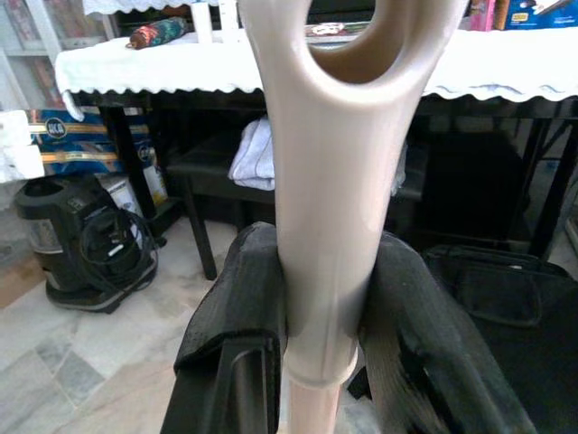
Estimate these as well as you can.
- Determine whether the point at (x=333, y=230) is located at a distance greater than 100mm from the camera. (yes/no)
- No
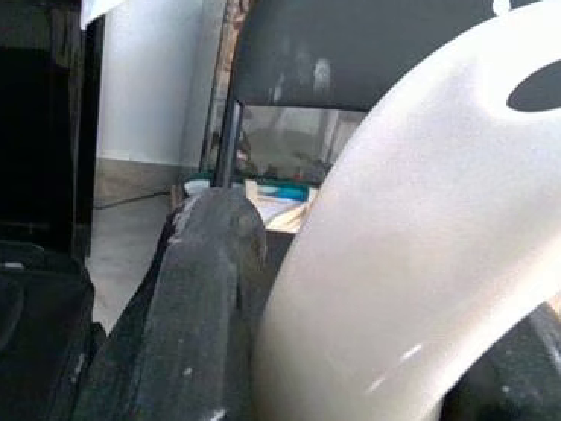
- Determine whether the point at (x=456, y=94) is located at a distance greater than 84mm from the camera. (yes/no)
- No
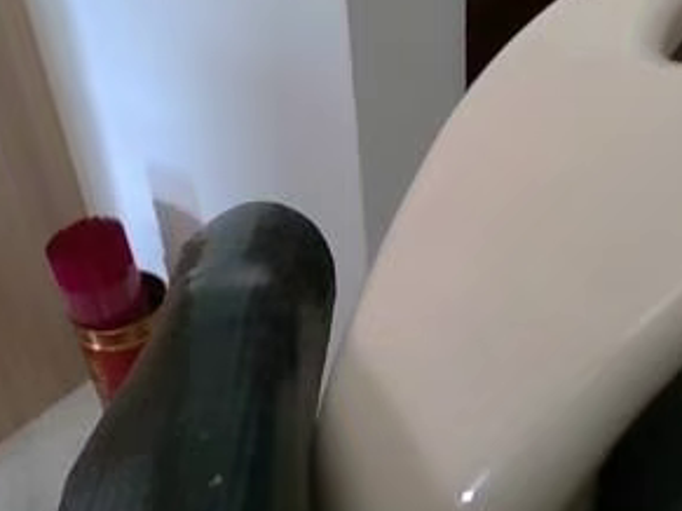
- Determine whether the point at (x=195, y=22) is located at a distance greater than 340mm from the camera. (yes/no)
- Yes
